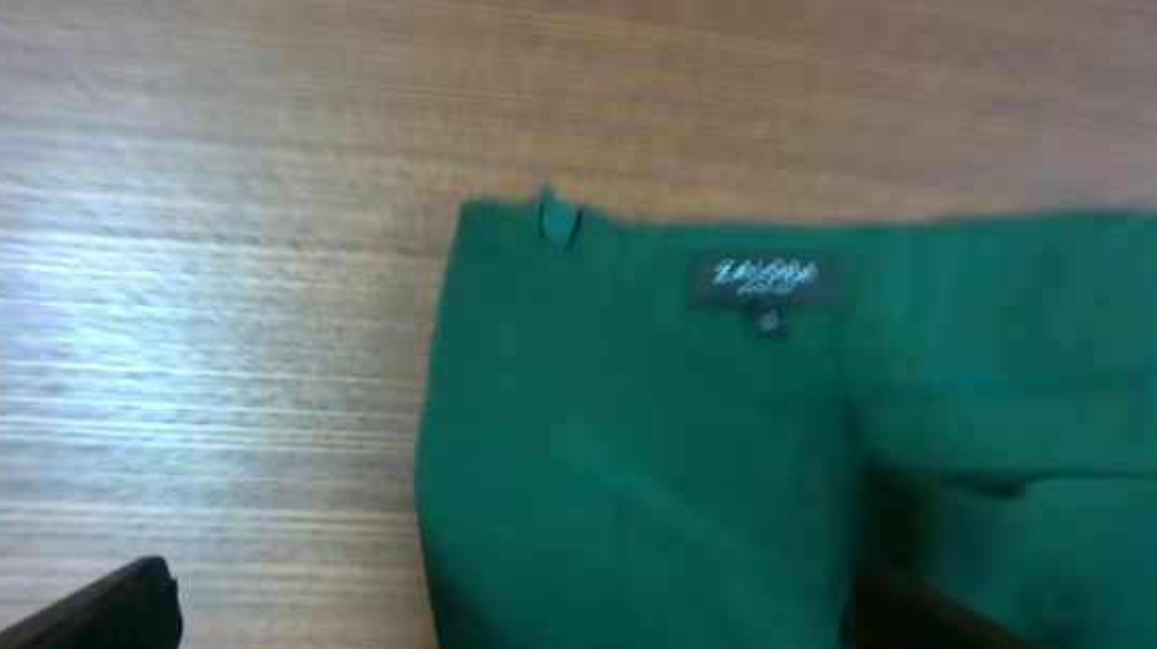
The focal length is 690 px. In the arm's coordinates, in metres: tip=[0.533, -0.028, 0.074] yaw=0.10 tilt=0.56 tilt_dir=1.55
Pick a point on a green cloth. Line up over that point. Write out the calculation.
Green cloth: at (674, 463)
Where the gripper would land: (487, 508)
Gap right in the image ≈ 0.050 m
Gap up in the image ≈ 0.012 m
Image right, in the arm's axes = (cos(yaw), sin(yaw)) = (cos(0.10), sin(0.10)) = (0.995, 0.100)
Image up, in the arm's axes = (-sin(yaw), cos(yaw)) = (-0.100, 0.995)
Move = gap right · image right + gap up · image up = 0.050 · (0.995, 0.100) + 0.012 · (-0.100, 0.995) = (0.049, 0.017) m
Target = tip + move = (0.533, -0.028) + (0.049, 0.017) = (0.582, -0.011) m
Length of the move = √(0.049² + 0.017²) = 0.052 m
Lined up before the move (within 0.02 m)? 0.052 ≥ 0.02, so no
